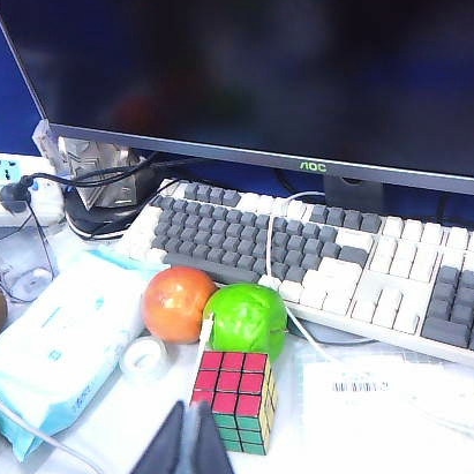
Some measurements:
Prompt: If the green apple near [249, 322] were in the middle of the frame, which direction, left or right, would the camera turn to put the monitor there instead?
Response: Right

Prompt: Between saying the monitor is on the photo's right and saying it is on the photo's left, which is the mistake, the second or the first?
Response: The second

